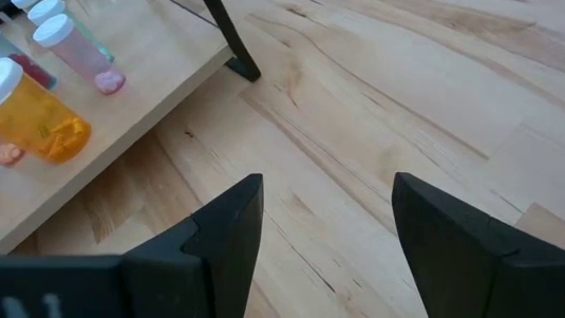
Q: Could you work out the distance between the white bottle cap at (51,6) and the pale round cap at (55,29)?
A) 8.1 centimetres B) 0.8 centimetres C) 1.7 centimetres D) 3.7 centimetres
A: D)
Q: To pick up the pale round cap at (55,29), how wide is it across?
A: 2.6 centimetres.
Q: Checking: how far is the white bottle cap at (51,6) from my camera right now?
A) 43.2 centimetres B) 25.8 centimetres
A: B)
